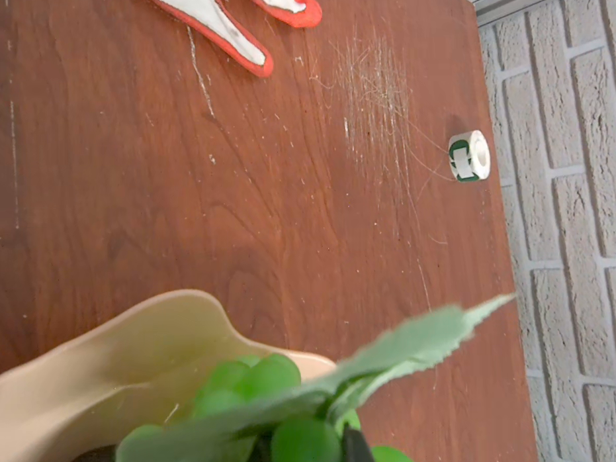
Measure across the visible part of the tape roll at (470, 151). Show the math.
True size ≈ 5.2 cm
Edge pixels: (465, 133), (473, 180)
Size in pixels = √((473 - 465)² + (180 - 133)²) = 48 px
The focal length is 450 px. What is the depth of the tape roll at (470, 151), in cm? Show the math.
Depth = focal length · true size / size in pixels = 450 · 5.2 / 48 = 48.8 cm
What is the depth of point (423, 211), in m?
0.450
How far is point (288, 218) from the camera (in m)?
0.308
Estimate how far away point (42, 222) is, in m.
0.198
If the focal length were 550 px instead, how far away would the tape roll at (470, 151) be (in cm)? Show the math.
Depth = focal length · true size / size in pixels = 550 · 5.2 / 48 = 59.6 cm
